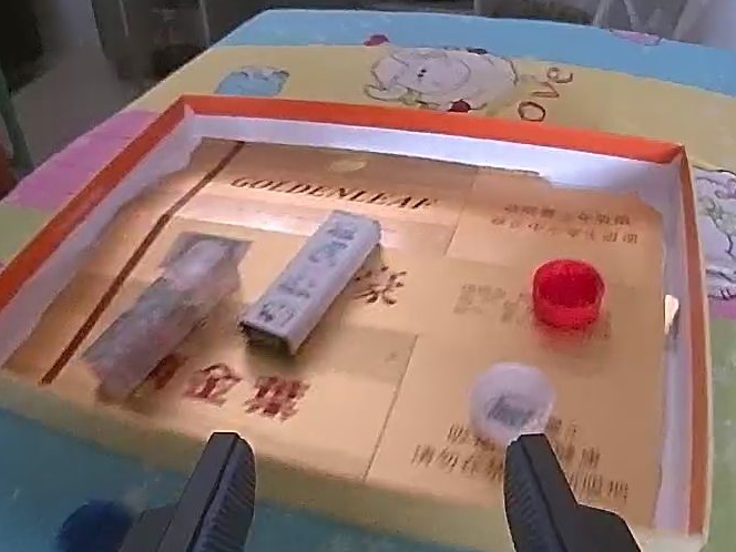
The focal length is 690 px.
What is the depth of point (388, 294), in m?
0.295
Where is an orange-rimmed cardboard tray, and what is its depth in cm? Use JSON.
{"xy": [691, 314], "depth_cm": 25.3}
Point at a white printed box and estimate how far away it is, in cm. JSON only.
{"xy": [309, 278], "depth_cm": 28.8}
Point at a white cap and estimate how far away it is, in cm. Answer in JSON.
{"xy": [510, 401], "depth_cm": 23.8}
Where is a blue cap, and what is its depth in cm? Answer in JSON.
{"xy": [90, 524], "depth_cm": 20.5}
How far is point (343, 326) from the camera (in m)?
0.284
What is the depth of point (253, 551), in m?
0.209
